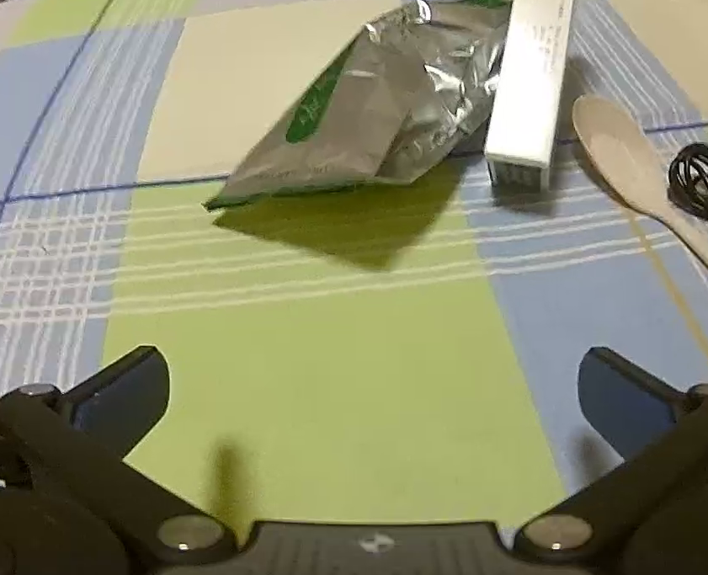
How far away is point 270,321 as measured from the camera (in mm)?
228

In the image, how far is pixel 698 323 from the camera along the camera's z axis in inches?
8.30

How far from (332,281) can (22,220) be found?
0.155 meters

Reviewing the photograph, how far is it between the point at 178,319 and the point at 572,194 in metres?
0.172

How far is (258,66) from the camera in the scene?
0.340 m

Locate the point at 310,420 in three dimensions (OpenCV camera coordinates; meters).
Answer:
(-0.014, 0.043, 0.200)

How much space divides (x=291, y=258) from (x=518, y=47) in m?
0.127

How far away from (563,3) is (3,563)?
10.53 inches

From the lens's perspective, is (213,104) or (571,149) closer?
(571,149)

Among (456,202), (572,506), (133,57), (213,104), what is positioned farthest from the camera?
(133,57)

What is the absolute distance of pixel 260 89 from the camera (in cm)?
32.5

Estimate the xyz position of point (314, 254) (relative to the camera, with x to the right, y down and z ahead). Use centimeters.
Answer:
(-1.6, -1.3, 24.8)

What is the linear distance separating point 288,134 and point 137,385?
15.2cm

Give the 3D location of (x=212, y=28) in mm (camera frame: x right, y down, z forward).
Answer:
(-93, -165, 374)

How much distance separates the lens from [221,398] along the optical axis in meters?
0.207

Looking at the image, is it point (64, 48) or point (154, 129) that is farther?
point (64, 48)

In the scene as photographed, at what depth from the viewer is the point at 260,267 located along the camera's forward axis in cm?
24.5

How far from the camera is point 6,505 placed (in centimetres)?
6.2

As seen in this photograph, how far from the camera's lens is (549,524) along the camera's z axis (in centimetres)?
6.5

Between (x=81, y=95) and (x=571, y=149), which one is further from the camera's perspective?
(x=81, y=95)

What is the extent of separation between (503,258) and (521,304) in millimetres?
24

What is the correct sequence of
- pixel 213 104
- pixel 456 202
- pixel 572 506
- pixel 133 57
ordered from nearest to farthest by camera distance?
pixel 572 506 → pixel 456 202 → pixel 213 104 → pixel 133 57

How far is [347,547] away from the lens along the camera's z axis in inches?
2.48
